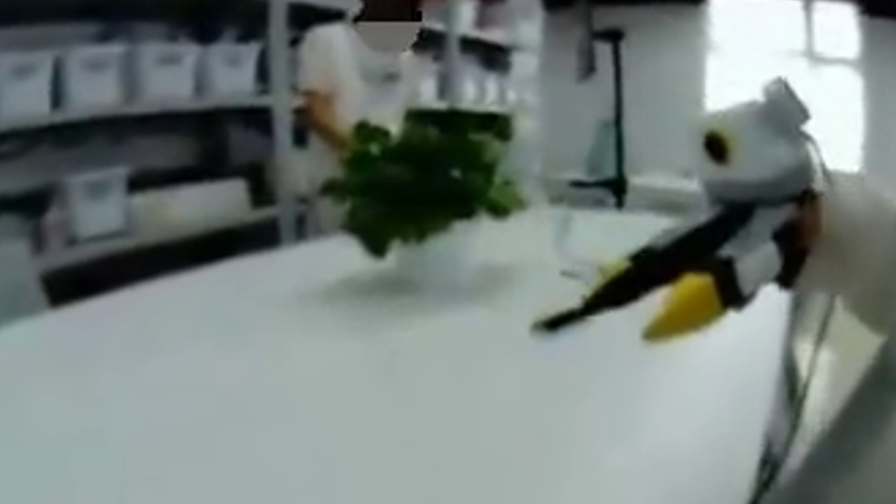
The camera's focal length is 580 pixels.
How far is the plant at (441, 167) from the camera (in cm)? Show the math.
True span ≈ 29.8 cm
Edge pixels: (339, 201), (502, 148)
Span in the image = sqrt((502 - 339)^2 + (201 - 148)^2) = 171 px
Depth = focal length * true span / span in the image = 580 * 29.8 / 171 = 101.1 cm
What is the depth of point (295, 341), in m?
0.810
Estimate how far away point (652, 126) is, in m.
4.803
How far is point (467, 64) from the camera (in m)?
3.824
